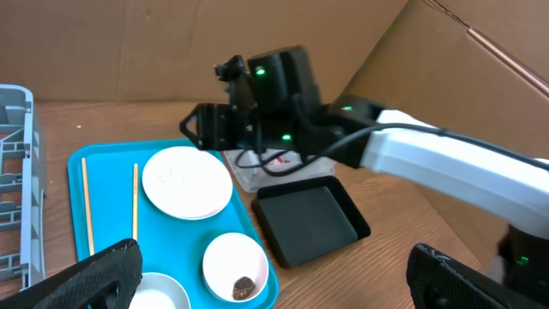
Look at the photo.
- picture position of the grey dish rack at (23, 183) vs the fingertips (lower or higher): higher
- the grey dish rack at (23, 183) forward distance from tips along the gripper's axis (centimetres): 25
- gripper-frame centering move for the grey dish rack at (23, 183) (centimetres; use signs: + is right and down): [-34, 13]
